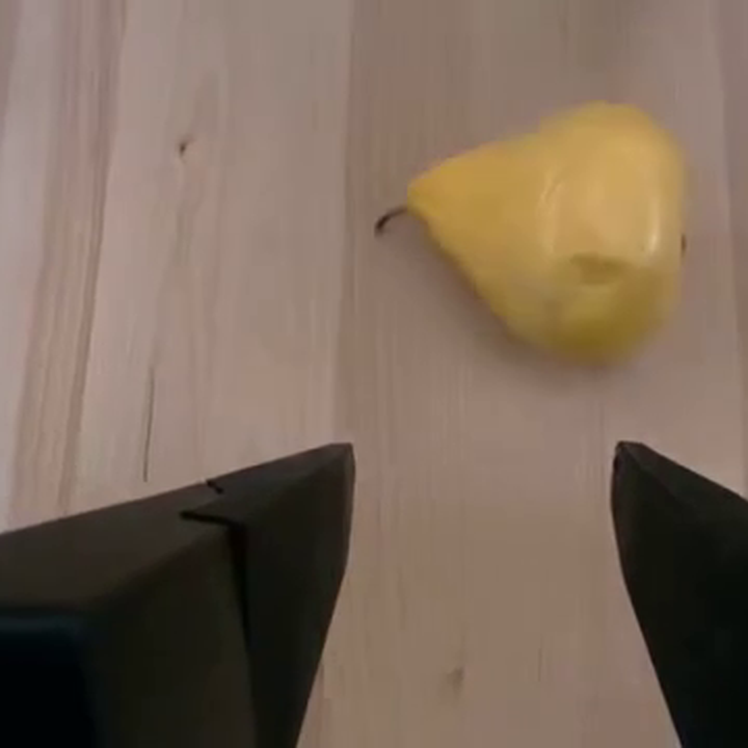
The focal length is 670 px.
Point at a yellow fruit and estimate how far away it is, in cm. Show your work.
Pixel: (547, 208)
Opposite edges: (483, 299), (671, 142)
Apparent size = sqrt((671 - 483)**2 + (299 - 142)**2) = 245 px
True size ~ 7.1 cm
Distance = focal length * true size / apparent size = 670 * 7.1 / 245 = 19.4 cm
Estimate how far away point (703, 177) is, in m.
0.248
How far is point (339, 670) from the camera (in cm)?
22.5
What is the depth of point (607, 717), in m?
0.216
